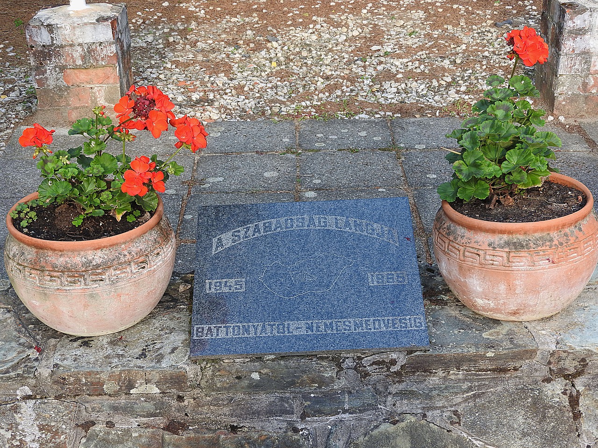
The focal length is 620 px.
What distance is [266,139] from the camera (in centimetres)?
416

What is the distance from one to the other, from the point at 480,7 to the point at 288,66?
7.93 feet

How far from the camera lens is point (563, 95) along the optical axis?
428cm

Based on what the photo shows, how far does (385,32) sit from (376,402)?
4.50m

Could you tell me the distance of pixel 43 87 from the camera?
4.27 meters

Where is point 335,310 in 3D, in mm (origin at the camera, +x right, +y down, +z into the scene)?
(139, 332, 2371)

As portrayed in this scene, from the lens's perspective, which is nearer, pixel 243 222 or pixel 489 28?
pixel 243 222

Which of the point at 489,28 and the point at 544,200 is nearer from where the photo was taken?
the point at 544,200

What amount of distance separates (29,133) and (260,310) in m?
1.05

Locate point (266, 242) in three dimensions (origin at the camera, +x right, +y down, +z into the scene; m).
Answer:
(-0.14, 0.08, 2.58)

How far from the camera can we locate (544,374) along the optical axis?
7.69ft

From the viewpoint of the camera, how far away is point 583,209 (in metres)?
2.23

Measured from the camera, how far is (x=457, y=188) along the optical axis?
90.2 inches

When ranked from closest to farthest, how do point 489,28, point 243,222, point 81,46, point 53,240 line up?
1. point 53,240
2. point 243,222
3. point 81,46
4. point 489,28

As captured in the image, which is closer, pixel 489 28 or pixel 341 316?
pixel 341 316

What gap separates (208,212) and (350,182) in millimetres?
1137

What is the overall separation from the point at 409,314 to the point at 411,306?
4cm

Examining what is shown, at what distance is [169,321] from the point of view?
2.50 metres

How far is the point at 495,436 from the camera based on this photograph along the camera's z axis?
227 cm

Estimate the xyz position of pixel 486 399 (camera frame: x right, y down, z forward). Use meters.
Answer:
(0.71, 0.67, 2.34)

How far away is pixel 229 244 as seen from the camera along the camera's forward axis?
2590 millimetres

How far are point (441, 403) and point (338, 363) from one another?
1.38ft

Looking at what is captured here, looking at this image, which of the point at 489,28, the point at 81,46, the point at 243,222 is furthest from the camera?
the point at 489,28
